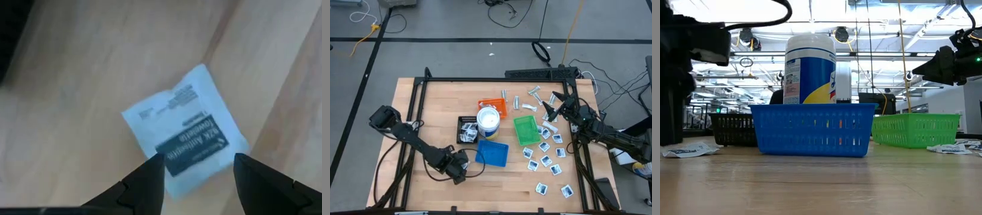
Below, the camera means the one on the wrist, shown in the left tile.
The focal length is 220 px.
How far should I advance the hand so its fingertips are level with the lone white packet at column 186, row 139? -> 16 mm
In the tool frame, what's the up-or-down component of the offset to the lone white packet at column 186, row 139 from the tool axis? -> 5 mm up
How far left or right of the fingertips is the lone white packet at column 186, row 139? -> 6 mm to the left
